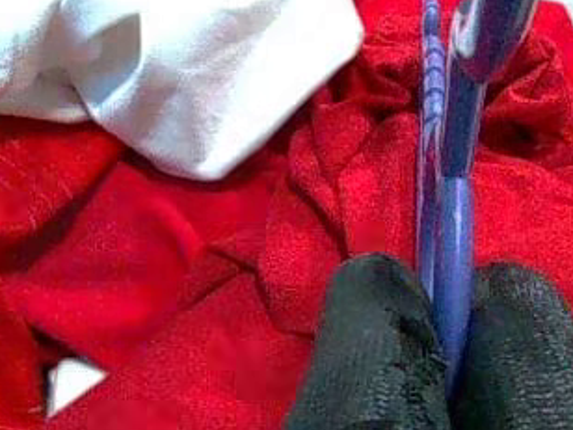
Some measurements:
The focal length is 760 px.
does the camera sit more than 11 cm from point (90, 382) yes
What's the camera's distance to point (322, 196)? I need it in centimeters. 24.6 cm
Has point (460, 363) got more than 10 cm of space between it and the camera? no
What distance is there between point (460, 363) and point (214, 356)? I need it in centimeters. 15.7 cm
